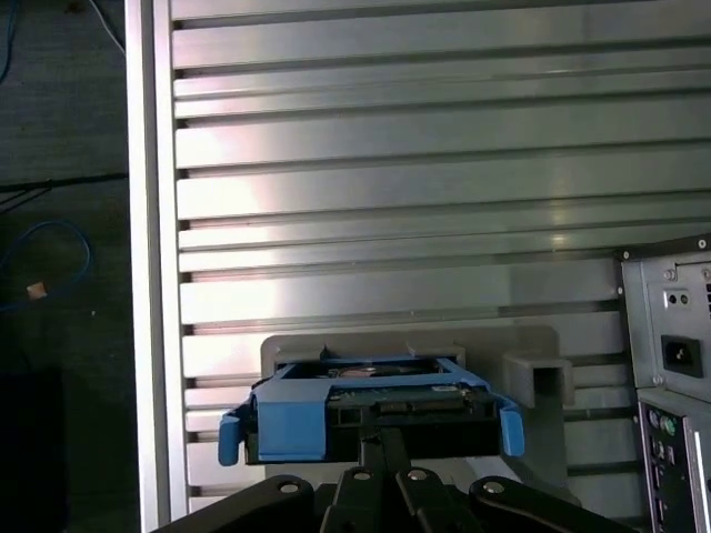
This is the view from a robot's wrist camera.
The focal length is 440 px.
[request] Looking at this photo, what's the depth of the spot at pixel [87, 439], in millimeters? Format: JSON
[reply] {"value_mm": 1147}
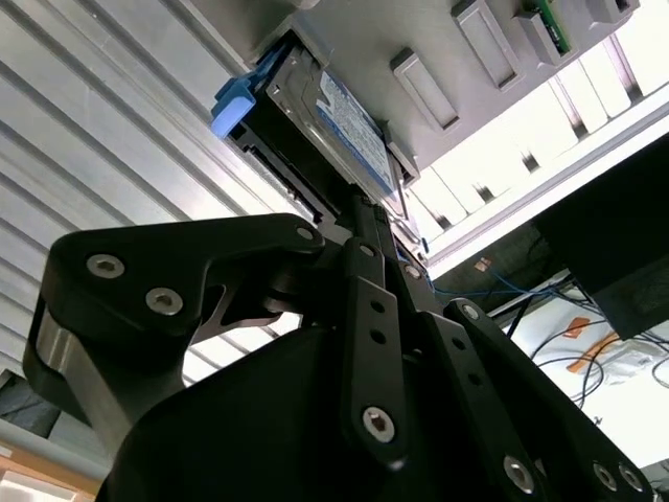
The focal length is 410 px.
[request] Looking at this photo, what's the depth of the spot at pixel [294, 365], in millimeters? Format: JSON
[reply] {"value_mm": 77}
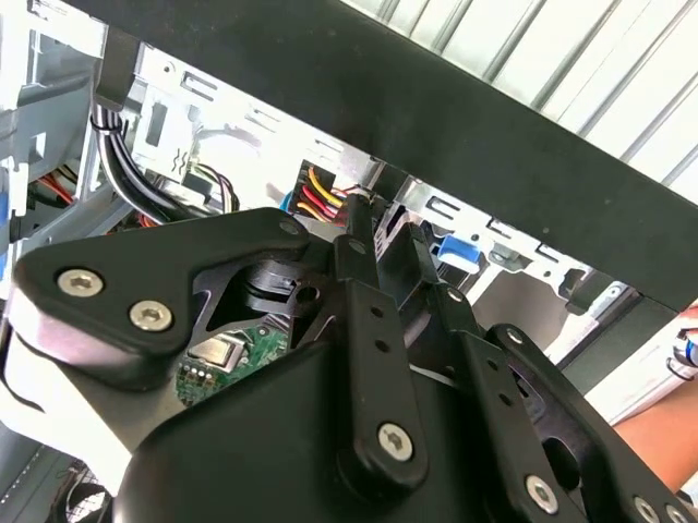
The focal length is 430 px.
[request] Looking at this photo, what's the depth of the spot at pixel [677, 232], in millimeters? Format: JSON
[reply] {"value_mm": 149}
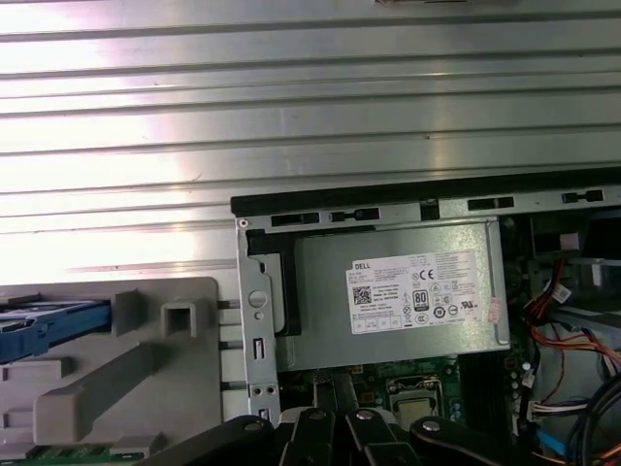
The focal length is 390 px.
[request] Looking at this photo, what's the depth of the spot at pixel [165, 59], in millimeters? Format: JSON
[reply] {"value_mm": 385}
